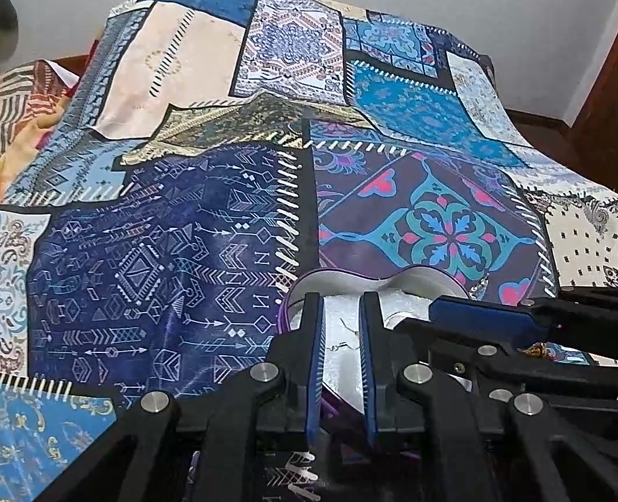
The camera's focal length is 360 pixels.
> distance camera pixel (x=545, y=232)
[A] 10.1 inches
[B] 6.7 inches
A
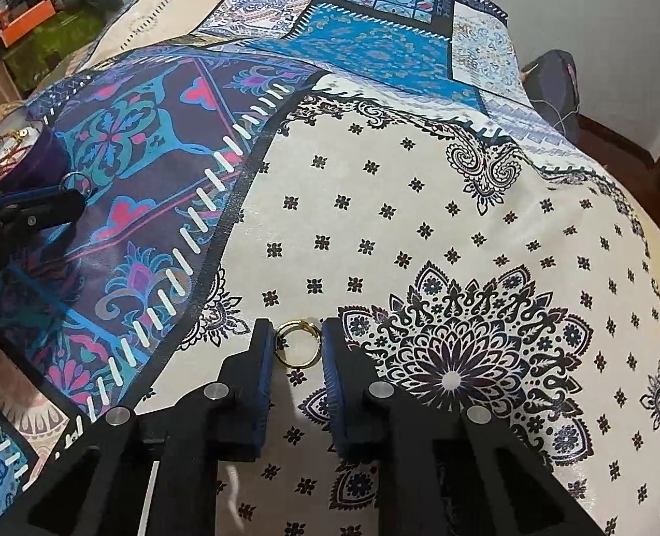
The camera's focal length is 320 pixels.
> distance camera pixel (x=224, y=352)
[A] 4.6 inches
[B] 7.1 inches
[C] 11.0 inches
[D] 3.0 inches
A
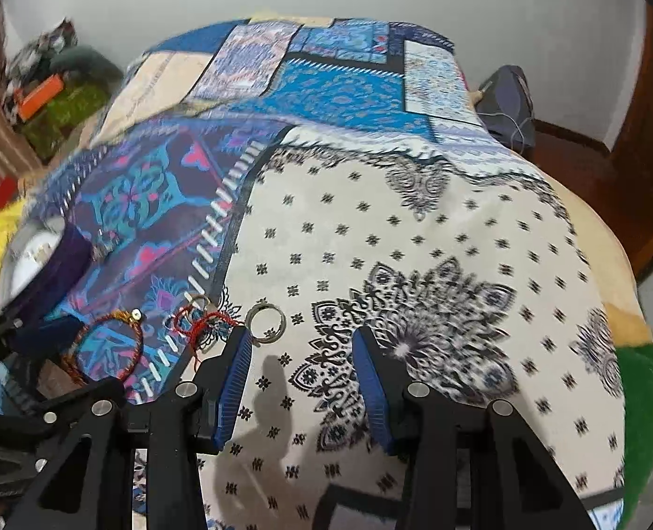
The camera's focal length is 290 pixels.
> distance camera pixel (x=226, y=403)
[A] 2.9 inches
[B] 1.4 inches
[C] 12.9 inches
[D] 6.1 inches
A
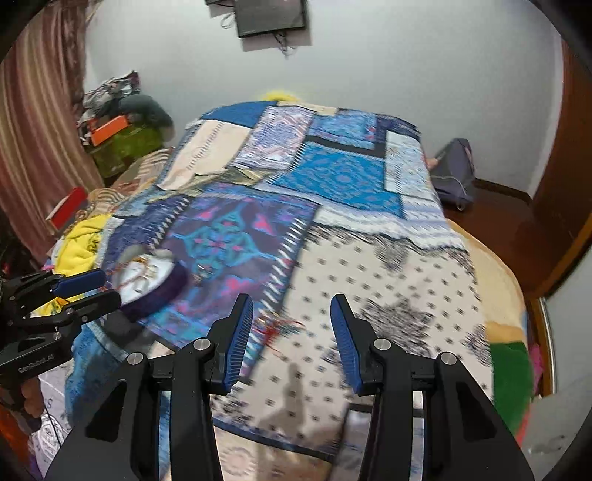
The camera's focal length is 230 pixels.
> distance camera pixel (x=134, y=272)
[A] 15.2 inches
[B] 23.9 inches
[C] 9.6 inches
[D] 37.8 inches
C
